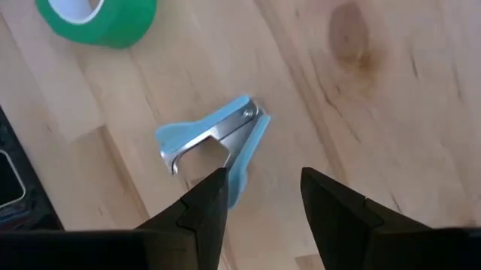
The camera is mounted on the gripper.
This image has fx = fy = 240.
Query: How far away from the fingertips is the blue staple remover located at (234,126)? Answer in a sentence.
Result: It's 32 mm.
